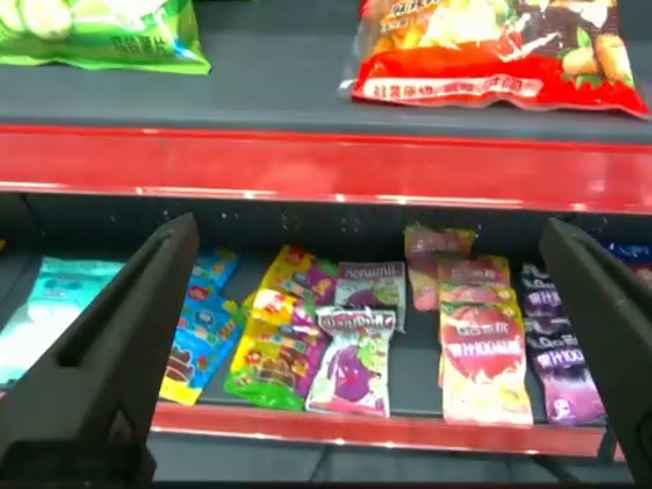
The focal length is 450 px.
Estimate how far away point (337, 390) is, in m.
0.569
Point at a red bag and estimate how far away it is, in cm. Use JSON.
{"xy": [503, 55], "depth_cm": 26.6}
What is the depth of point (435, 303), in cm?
66.1
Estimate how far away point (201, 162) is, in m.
0.270
